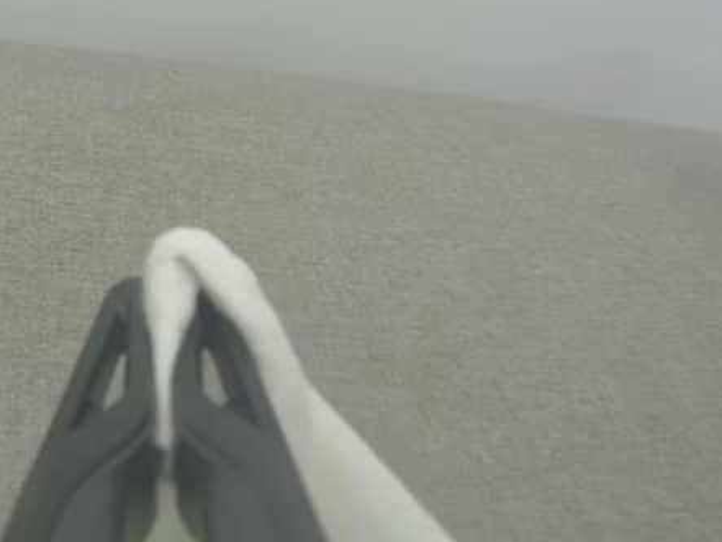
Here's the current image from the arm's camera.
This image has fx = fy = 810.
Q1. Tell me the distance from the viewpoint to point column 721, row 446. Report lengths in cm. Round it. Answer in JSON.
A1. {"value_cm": 28}

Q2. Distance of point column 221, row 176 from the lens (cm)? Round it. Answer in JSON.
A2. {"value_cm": 30}

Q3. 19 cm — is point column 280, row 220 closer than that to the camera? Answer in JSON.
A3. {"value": false}

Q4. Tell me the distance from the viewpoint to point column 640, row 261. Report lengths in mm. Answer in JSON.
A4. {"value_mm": 343}

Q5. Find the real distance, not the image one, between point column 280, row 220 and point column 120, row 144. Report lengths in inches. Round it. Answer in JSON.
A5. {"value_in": 3}

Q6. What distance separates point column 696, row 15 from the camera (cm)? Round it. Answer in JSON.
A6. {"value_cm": 65}

